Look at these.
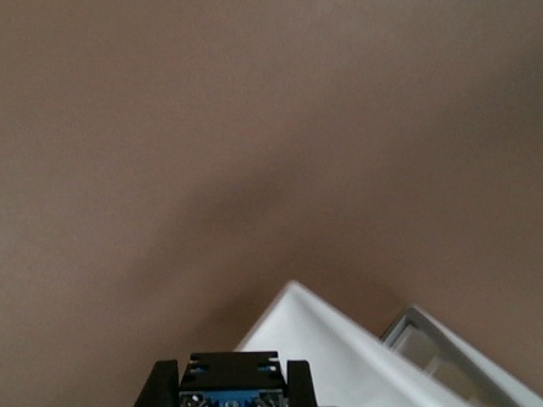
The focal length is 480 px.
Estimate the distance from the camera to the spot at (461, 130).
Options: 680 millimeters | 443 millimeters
443 millimeters
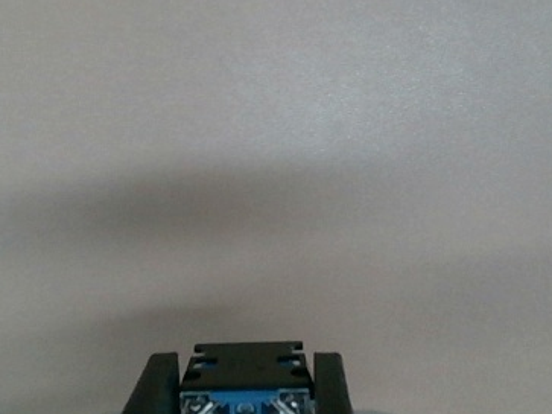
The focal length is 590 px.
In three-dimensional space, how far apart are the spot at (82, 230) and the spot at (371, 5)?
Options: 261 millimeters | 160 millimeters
160 millimeters
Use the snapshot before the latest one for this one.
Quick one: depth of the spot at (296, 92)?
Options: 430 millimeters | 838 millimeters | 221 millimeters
430 millimeters
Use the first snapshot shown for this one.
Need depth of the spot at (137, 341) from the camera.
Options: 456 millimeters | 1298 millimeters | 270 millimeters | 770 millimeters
456 millimeters
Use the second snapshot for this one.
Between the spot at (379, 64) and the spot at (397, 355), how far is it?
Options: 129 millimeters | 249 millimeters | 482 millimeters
129 millimeters
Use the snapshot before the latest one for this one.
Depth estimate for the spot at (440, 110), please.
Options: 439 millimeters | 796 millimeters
439 millimeters
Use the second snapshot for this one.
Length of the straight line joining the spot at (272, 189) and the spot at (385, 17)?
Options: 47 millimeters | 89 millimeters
89 millimeters
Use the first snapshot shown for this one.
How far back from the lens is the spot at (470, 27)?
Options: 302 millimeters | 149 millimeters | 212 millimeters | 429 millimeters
429 millimeters
